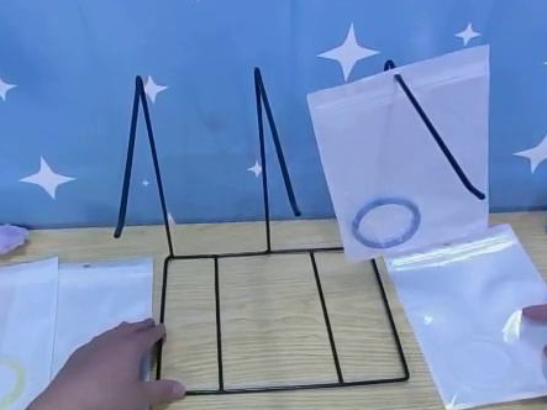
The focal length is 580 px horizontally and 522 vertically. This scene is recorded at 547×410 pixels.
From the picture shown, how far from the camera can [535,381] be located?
580mm

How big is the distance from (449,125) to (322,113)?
0.114m

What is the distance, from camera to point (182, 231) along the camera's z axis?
77.4 cm

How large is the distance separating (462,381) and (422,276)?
0.148 metres

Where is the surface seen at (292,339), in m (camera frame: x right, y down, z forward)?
(0.020, 0.164, 0.624)

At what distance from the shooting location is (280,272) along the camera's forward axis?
703 mm

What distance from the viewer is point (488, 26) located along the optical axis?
64.5cm

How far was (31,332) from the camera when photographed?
61.6cm

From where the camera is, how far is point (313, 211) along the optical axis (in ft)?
2.551

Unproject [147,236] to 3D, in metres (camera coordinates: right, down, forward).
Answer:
(-0.162, 0.046, 0.743)

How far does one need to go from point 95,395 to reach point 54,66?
1.235 ft

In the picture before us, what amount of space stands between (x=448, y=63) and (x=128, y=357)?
0.405 metres

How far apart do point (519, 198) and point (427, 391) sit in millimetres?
347

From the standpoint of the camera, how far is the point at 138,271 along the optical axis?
69.4 cm

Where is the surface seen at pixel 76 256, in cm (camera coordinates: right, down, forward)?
(-24.5, 7.2, 71.6)

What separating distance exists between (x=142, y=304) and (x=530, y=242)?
51.4 centimetres

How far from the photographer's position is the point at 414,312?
662 mm

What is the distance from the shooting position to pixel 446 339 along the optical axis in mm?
628
